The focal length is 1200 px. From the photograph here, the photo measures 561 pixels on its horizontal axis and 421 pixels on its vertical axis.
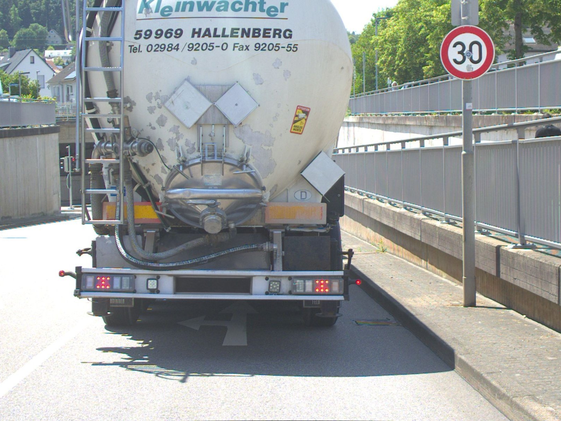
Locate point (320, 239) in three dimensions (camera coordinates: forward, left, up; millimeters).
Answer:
(10744, -358, -257)

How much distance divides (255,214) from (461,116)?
27.8 meters

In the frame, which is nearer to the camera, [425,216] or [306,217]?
[306,217]

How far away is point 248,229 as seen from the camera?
1076cm

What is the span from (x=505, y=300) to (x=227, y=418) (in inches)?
245

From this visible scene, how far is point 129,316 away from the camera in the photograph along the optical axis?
485 inches

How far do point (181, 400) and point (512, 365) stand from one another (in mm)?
2624

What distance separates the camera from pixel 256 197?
32.2 ft

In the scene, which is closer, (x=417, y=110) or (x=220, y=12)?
(x=220, y=12)

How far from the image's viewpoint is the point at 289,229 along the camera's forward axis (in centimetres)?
1077

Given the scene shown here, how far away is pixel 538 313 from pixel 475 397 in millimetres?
3481

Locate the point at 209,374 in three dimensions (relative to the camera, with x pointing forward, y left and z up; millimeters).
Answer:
(9728, 574, -1317)

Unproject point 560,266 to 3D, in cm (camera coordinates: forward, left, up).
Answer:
(1074, -250, -50)

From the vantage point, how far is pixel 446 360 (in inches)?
416

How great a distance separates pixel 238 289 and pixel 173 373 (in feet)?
3.05

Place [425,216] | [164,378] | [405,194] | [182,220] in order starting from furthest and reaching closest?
1. [405,194]
2. [425,216]
3. [182,220]
4. [164,378]

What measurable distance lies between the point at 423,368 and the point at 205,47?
3.25 meters

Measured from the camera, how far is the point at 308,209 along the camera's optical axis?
10779 mm

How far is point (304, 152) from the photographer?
1054 centimetres

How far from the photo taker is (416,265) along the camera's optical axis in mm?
20577

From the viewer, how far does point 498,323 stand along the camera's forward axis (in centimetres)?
1200

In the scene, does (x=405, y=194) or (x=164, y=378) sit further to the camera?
(x=405, y=194)

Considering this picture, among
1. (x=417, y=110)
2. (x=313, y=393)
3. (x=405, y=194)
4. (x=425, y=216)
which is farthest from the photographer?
(x=417, y=110)
